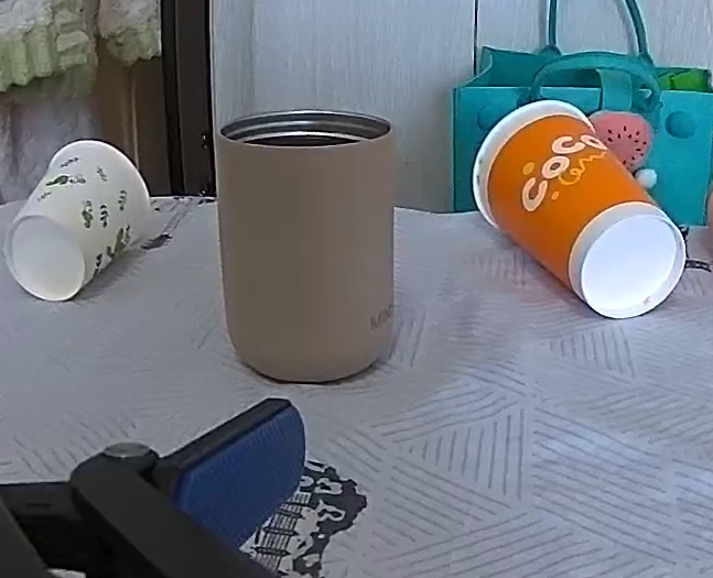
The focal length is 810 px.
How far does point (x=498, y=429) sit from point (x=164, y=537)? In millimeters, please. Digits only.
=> 248
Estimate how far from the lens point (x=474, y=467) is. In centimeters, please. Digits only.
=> 29.3
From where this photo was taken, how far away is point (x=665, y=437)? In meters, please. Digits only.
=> 0.299
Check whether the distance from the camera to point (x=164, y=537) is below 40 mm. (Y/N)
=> N
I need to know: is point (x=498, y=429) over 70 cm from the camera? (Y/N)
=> N
